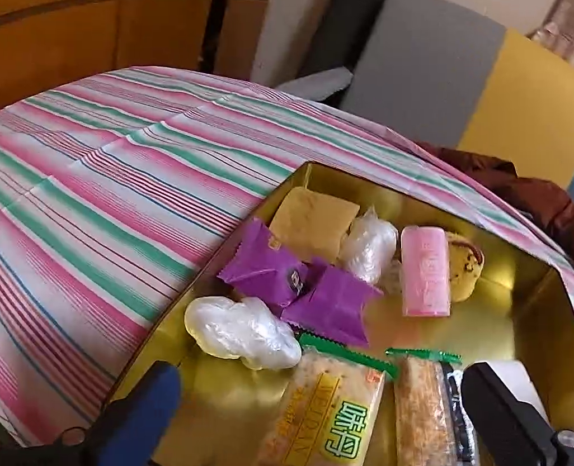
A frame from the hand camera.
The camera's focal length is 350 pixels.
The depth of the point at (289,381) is 17 centimeters.
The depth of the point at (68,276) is 21 centimeters.
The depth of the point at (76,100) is 46 centimeters.
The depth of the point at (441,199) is 42 centimeters.
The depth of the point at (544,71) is 73 centimeters.
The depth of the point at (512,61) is 76 centimeters.
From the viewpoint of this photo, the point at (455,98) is 87 centimeters away.
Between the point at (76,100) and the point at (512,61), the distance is 109 centimeters.
